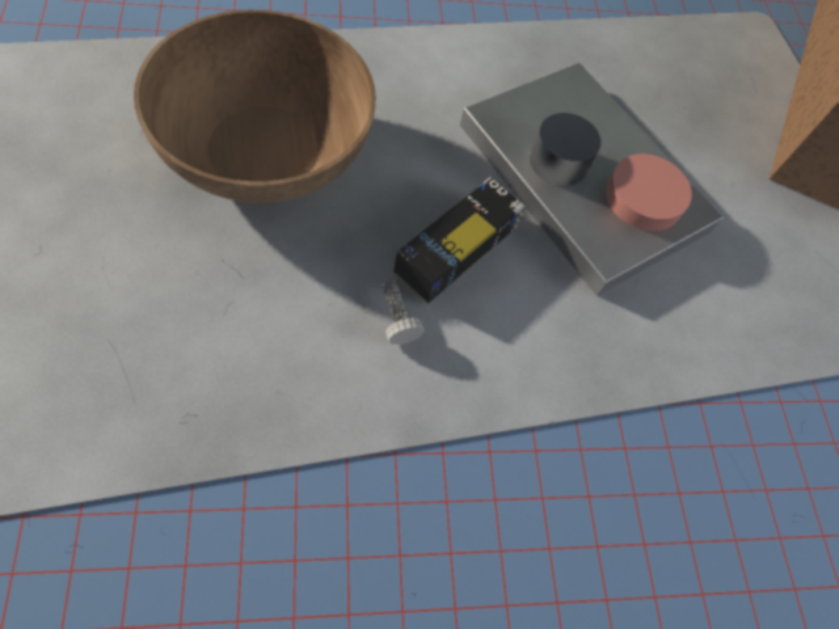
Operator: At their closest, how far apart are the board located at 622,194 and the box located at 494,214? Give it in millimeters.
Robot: 11
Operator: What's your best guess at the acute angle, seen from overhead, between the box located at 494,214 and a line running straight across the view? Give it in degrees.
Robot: 46
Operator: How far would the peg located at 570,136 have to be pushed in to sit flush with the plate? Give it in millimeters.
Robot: 17
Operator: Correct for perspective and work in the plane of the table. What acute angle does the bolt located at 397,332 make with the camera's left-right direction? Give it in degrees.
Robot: 73
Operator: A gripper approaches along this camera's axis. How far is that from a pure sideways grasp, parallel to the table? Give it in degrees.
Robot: 62
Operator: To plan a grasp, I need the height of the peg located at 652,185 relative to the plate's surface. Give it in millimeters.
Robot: 9
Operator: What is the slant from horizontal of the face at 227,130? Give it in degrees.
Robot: 0
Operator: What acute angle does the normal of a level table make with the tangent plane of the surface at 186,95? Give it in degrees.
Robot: 40
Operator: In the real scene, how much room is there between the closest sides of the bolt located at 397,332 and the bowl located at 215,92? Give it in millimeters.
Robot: 45
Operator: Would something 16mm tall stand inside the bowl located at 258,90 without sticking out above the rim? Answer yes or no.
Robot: Yes.
